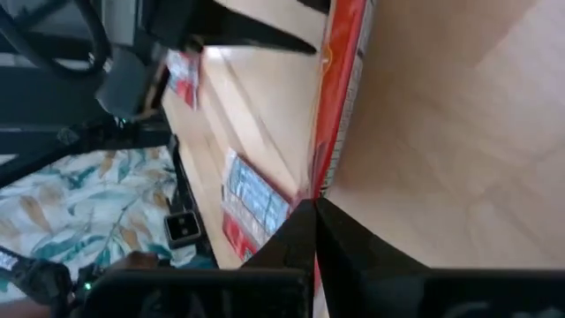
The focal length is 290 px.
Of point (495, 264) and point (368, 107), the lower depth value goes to point (495, 264).
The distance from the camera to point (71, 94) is 2.66m.
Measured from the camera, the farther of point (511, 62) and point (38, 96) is point (38, 96).
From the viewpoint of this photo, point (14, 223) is 1.79m away.
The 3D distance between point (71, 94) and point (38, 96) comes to 0.24m.
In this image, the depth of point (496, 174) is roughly 0.12m.
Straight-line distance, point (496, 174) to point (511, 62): 0.05m.
